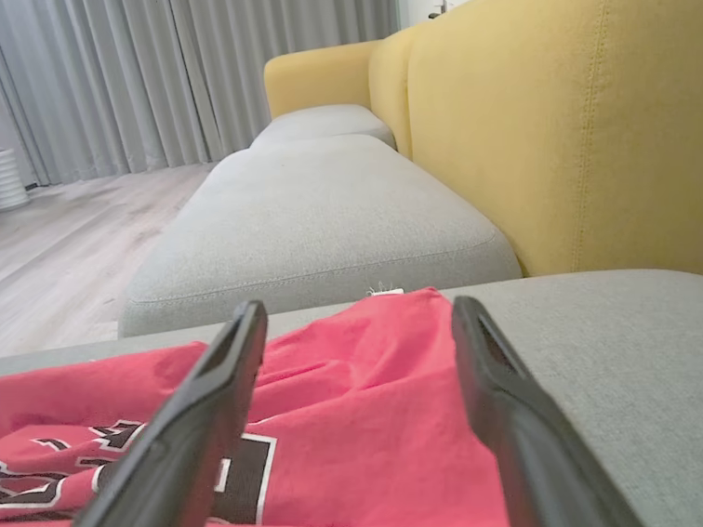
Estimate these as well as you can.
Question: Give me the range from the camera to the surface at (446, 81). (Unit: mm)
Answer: 990 mm or so.

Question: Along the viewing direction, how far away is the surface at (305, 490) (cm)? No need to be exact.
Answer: I'd estimate 21 cm.

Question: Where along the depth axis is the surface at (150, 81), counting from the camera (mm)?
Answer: That's 3381 mm.

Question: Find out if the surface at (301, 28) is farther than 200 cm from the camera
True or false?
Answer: True.

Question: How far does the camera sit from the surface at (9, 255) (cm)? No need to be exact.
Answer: Approximately 200 cm.

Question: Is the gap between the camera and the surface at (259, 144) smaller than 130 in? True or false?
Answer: True.

